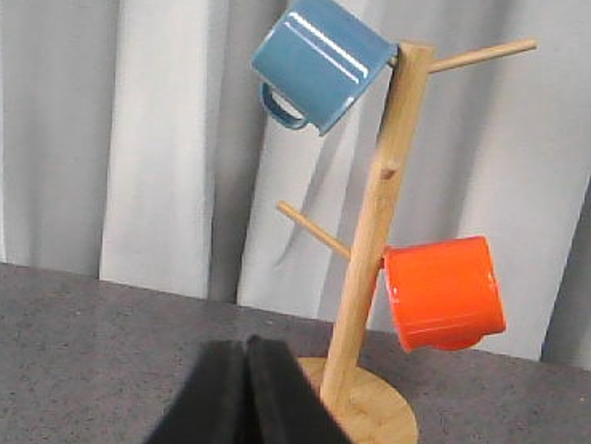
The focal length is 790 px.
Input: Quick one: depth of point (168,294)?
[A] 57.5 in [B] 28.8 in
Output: [B] 28.8 in
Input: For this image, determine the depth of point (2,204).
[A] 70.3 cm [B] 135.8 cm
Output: [A] 70.3 cm
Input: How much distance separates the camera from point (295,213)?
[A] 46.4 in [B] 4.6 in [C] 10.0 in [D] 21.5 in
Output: [D] 21.5 in
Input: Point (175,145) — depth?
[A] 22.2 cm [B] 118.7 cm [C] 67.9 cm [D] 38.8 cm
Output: [C] 67.9 cm
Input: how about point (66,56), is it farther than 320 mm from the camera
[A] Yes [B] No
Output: [A] Yes
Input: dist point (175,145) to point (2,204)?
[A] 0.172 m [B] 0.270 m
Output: [A] 0.172 m
